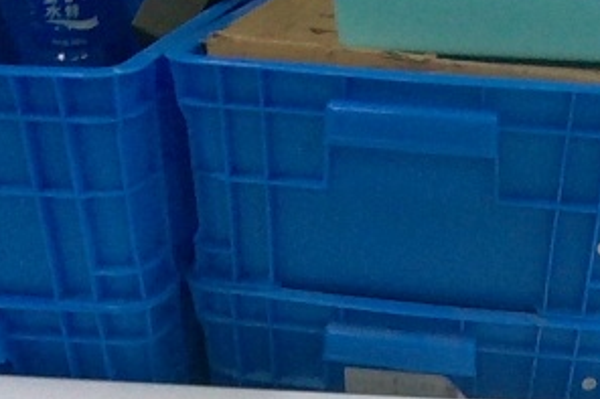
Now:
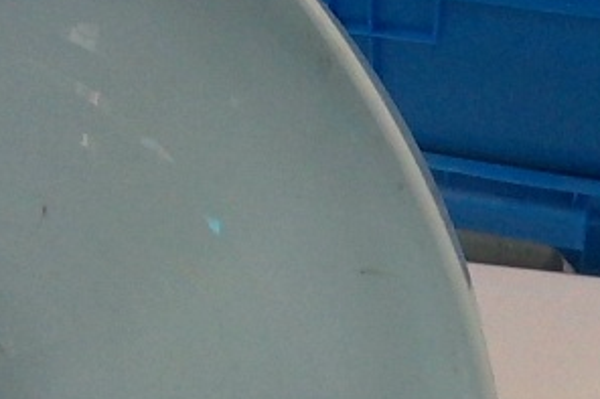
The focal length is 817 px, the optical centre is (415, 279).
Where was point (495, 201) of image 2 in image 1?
[389, 334]
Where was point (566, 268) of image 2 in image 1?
[458, 395]
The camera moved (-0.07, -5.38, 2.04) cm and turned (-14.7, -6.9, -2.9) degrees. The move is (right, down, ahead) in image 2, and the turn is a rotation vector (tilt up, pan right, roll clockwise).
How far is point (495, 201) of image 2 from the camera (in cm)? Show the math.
In image 1: (389, 334)
Lens distortion: small
Without the rotation = (389, 334) rotated by (14.7, 6.9, 2.9) degrees = (491, 123)
Shift in y = 123 - 201 = -78 px
Pixels from centre = 123 - 279 = -156 px
Depth = (focal length * move down - pixels from centre * move ahead) / shift = (817 * (-5.38) - (-156) * 2.04) / (-78) = (-4395.46 - (-318.24)) / (-78) = -4077.22 / (-78) = 52.3 cm
